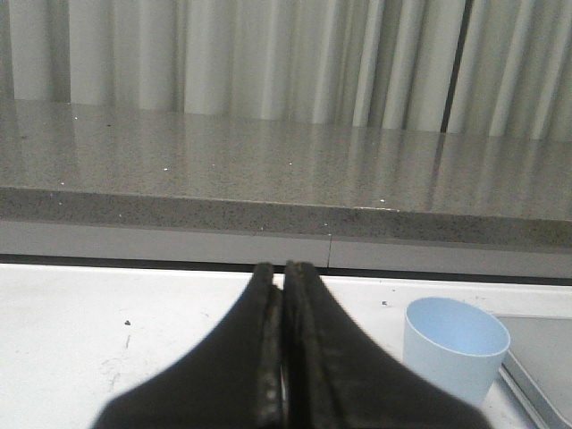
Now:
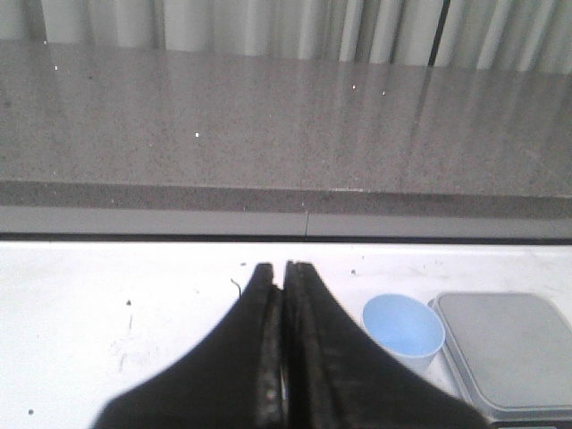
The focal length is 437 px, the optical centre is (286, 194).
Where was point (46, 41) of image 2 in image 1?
[70, 102]
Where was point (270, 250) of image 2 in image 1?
hidden
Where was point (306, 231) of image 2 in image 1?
[328, 263]
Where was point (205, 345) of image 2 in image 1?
on the gripper
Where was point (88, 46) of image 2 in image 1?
[109, 107]
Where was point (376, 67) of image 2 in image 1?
[390, 131]
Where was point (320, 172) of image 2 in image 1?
[343, 195]
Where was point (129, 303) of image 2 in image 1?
[127, 323]
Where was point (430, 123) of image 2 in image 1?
[452, 167]
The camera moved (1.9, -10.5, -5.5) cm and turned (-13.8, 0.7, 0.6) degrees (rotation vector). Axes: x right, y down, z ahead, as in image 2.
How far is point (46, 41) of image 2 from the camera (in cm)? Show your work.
Same point in image 1: (70, 102)
Lens distortion: small
Without the rotation = (70, 102) rotated by (13.8, -0.7, -0.6) degrees = (43, -15)
Disparity in y = -15 - 41 = -56 px
Pixels from centre = -15 - 194 = -209 px
Depth = (focal length * move down - pixels from centre * move ahead) / disparity = (437 * (-10.5) - (-209) * (-5.5)) / (-56) = (-4588.5 - 1149.5) / (-56) = -5738 / (-56) = 102.5 cm
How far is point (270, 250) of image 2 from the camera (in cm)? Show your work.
Same point in image 1: hidden, so can't triangulate
Depth: about 61.0 cm
